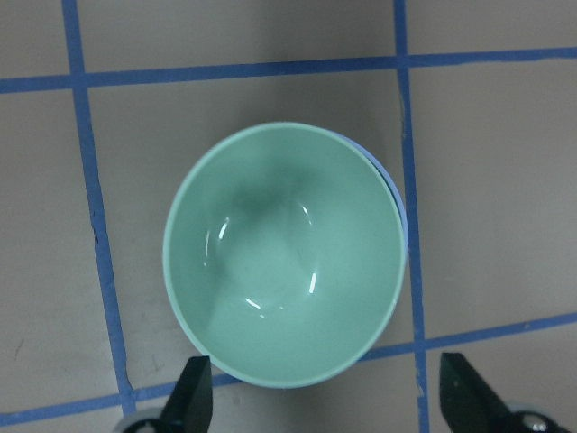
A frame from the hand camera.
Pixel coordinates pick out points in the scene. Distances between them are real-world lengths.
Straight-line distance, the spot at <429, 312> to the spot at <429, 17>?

10.8in

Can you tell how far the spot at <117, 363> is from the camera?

14.8in

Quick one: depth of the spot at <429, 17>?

14.7in

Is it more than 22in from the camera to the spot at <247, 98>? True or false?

False

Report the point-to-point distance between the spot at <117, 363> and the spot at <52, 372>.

2.2in

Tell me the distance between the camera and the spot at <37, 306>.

14.1in

